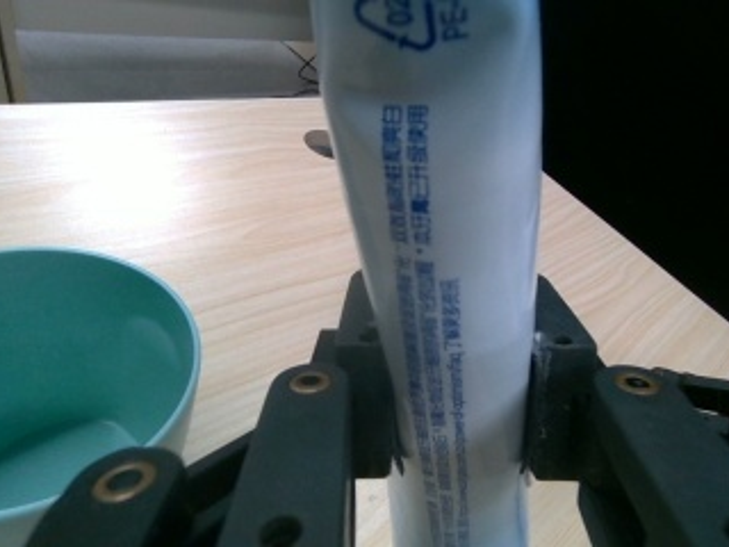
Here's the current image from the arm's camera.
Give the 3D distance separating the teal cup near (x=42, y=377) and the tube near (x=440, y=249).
0.192 m
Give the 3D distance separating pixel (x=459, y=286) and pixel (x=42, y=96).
1.665 m
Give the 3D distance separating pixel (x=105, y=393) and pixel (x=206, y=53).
1.911 m
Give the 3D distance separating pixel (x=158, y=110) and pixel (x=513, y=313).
0.427 m
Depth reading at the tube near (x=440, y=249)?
0.061 m
